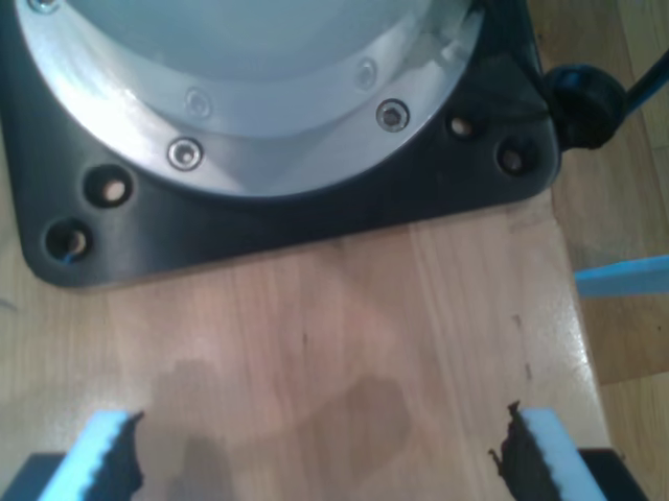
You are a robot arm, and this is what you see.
Operator: Which has the larger depth value, the black base plate at x=272, y=224 or the silver bolted flange at x=260, y=93?
Robot: the black base plate
Operator: Is point x=594, y=435 nearer than 400 mm to the camera or not?
Robot: yes
Operator: How far back from the lens is point x=631, y=311?
Robot: approximately 939 mm
